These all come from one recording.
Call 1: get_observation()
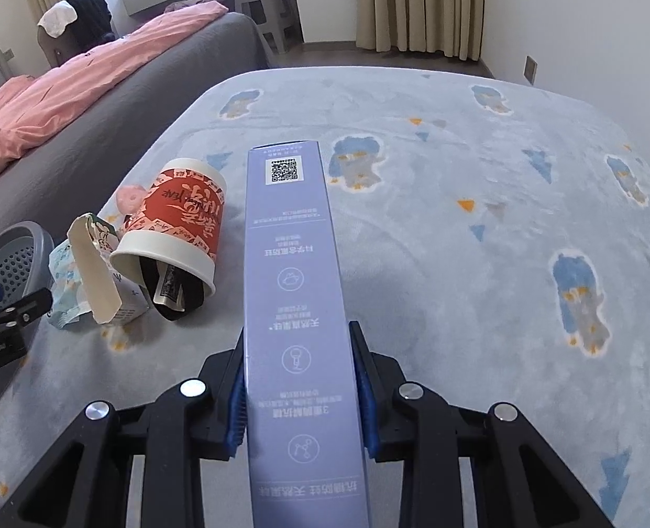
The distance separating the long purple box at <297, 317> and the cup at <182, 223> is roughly 0.120 meters.
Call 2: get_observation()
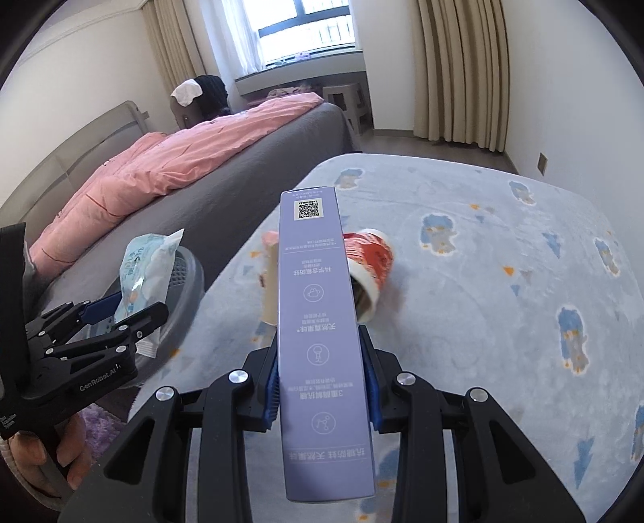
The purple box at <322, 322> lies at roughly 0.095 meters from the camera.
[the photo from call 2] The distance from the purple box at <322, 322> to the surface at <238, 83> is 2.900 meters.
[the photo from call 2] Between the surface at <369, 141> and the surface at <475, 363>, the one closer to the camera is the surface at <475, 363>.
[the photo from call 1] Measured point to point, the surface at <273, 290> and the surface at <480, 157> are 0.270 meters apart.
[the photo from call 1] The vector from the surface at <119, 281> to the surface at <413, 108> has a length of 0.350 meters.
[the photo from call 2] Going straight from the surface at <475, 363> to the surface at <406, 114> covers 1.965 meters.
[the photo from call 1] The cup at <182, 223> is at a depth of 0.178 meters.
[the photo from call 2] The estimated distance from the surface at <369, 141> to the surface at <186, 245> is 1.691 meters.
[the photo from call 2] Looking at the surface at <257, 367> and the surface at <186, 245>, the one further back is the surface at <186, 245>.
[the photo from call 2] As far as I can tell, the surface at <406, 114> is 1.571 meters from the camera.
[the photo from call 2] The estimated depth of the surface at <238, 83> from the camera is 1.980 meters.
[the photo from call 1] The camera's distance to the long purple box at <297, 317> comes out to 0.095 meters.
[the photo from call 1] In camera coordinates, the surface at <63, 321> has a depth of 0.197 meters.
